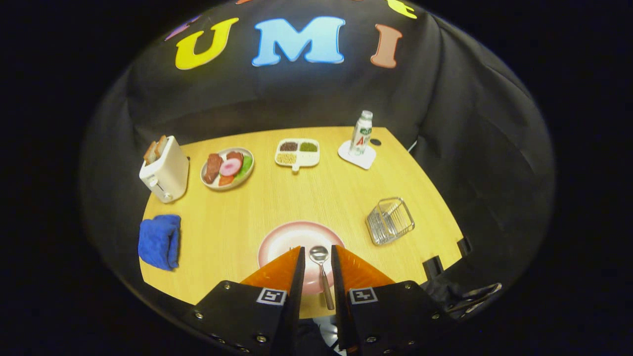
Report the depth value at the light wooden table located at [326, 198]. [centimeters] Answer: 45.5 cm
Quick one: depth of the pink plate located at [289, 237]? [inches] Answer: 13.6 in
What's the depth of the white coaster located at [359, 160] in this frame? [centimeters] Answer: 58.1 cm
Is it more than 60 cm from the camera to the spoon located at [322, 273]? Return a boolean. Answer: false
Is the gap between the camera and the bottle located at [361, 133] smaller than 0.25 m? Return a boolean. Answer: false
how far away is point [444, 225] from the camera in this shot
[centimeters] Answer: 40.8 cm
